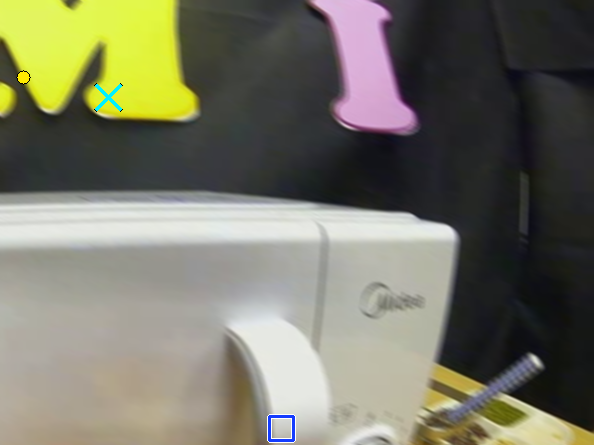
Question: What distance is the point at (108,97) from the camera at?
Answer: 47.9 cm

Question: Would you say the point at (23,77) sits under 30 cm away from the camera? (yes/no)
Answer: No

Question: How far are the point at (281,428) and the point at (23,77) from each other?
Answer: 50.0 cm

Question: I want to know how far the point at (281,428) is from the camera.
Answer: 10.6 cm

